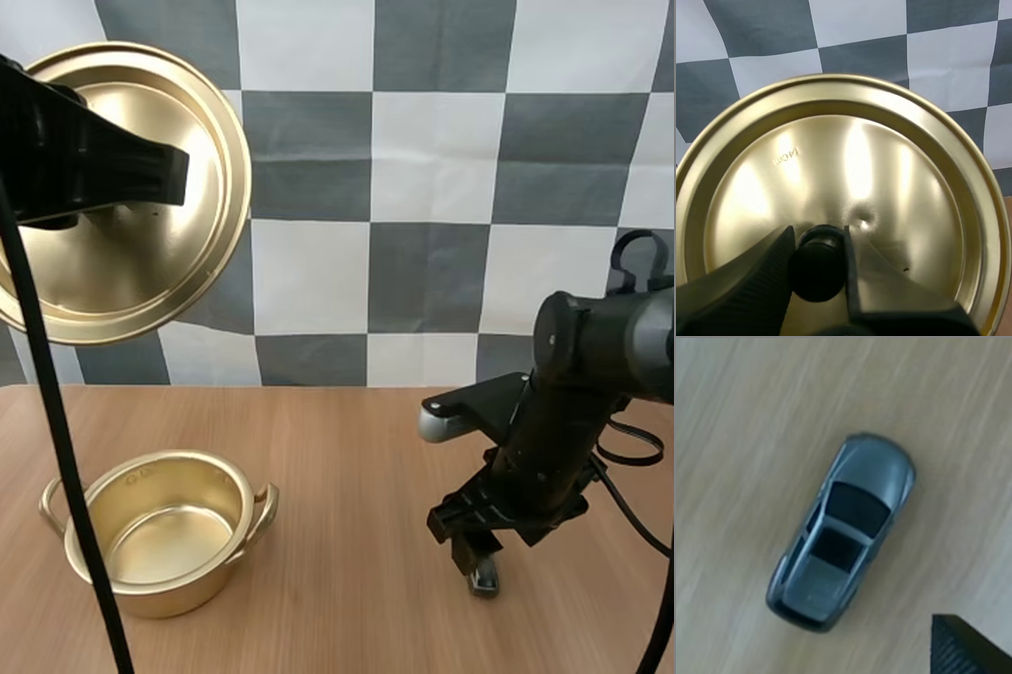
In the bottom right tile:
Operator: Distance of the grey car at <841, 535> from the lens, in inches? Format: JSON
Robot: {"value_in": 6.2}
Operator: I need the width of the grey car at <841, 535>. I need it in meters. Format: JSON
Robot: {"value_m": 0.025}
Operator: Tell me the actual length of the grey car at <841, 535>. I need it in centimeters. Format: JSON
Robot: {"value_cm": 6.7}
